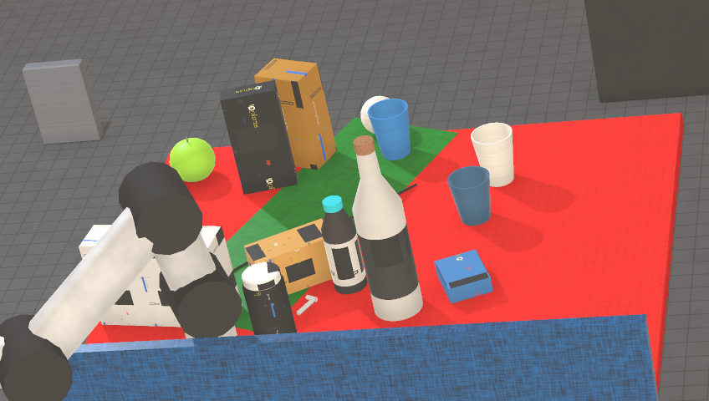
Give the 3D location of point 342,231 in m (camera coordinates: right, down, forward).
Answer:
(-0.019, 0.048, 3.527)

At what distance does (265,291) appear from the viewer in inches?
133.90

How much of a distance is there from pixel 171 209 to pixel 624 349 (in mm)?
663

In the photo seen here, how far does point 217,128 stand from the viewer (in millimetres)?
5914

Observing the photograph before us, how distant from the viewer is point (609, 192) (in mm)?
3692

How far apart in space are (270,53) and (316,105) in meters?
2.342

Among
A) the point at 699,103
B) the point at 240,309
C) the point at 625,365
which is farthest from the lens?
the point at 699,103

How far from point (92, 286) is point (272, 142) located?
0.712 metres

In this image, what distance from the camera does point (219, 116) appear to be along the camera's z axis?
596.6cm

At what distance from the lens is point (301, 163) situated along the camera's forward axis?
3935mm

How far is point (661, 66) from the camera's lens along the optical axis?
219.31 inches

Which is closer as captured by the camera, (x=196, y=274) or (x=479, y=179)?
(x=196, y=274)

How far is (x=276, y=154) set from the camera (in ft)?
12.669

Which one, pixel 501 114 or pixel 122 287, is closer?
pixel 122 287

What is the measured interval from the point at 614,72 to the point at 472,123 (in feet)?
1.223

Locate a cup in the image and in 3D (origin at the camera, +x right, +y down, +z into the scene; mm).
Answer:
(471, 194), at (187, -10, 3642)

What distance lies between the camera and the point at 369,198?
3.398 m

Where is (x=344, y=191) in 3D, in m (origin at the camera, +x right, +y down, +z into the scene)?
(-0.018, -0.015, 3.847)
